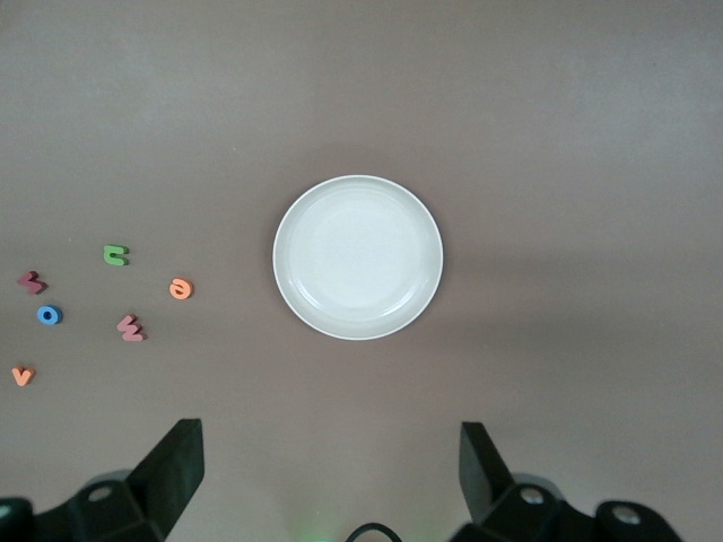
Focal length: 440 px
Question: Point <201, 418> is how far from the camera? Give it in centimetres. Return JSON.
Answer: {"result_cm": 59.5}

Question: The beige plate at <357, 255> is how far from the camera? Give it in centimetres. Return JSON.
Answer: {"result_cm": 53.2}

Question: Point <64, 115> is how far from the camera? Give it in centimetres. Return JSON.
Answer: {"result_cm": 49.4}

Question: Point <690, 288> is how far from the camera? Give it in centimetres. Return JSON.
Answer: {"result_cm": 54.8}

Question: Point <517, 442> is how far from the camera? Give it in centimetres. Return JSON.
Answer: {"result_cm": 60.3}

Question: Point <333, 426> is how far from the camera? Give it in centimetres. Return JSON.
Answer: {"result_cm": 59.8}

